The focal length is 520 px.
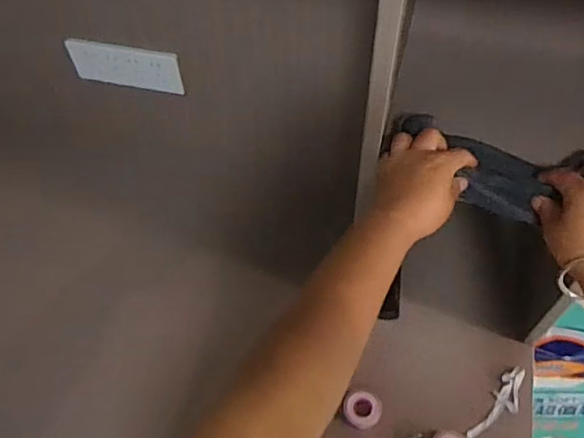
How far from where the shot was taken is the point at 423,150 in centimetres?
50.3

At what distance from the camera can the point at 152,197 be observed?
39.47 inches

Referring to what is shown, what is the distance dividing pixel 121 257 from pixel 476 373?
643 millimetres

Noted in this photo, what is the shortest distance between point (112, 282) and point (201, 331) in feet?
0.677

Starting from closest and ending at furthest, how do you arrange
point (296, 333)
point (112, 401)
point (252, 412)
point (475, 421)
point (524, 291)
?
1. point (252, 412)
2. point (296, 333)
3. point (475, 421)
4. point (524, 291)
5. point (112, 401)

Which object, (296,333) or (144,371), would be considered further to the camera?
(144,371)

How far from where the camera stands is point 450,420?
68.7cm

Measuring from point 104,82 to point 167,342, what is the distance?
1.613 ft

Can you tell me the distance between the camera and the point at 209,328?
106.1cm

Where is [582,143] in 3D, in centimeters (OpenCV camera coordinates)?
(32.1, -8.3, 57.5)

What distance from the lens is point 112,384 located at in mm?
954

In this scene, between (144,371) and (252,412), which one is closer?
(252,412)

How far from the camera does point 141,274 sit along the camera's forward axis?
3.215 ft

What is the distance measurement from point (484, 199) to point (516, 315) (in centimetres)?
37.3

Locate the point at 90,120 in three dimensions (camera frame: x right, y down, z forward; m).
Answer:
(-0.369, -0.180, 0.974)

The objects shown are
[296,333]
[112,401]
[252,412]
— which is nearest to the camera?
[252,412]

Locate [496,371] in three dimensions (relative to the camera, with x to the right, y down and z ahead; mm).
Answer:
(289, 215, 729)

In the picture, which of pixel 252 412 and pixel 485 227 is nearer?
pixel 252 412

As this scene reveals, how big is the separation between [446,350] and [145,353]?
0.551m

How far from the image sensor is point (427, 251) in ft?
2.850

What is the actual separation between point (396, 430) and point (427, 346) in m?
0.136

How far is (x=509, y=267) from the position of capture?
0.836 m

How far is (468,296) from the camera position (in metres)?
0.843
